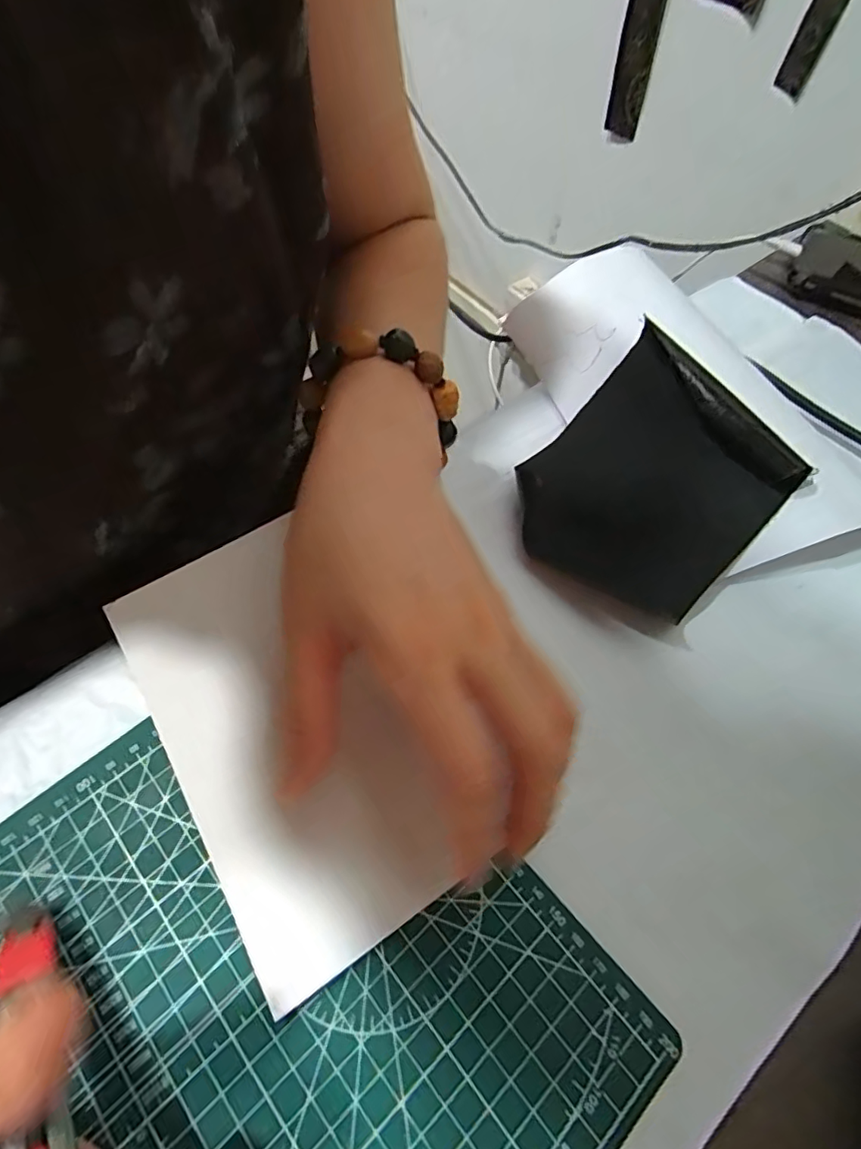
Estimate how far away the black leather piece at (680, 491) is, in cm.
29.1
